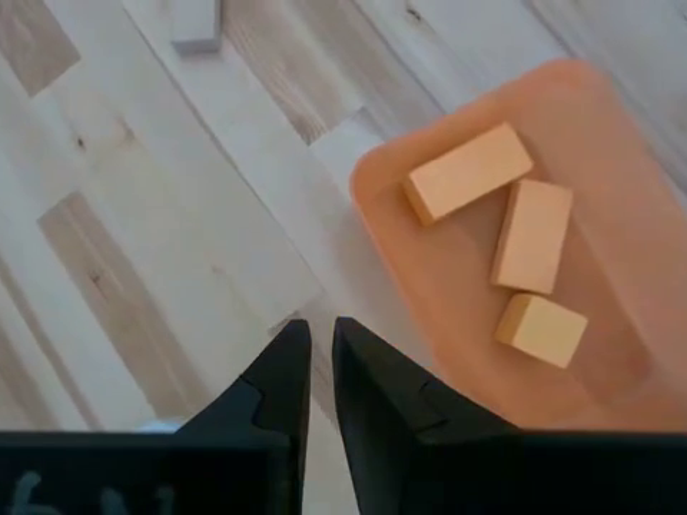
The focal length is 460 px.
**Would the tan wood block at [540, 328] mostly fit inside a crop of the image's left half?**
No.

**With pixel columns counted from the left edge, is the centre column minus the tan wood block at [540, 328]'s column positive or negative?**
Negative.

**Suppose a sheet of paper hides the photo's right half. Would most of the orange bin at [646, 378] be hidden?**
Yes.

